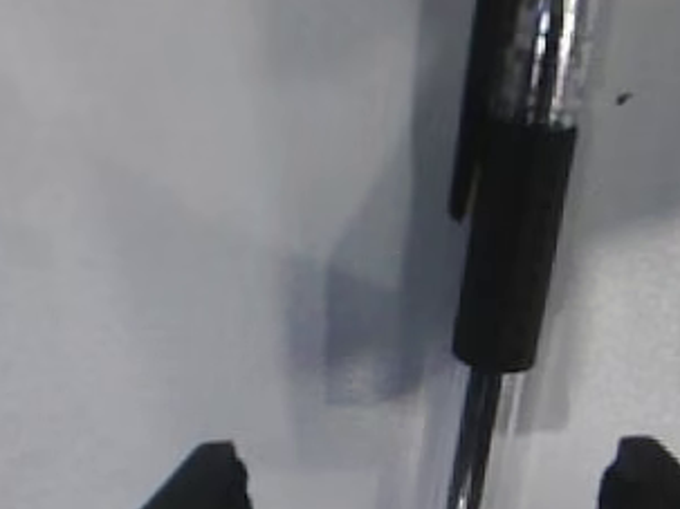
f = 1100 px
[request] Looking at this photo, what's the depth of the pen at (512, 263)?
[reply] About 131 millimetres.
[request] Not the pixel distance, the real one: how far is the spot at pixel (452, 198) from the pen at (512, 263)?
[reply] About 11 millimetres.
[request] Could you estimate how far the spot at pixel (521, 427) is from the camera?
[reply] About 142 millimetres.
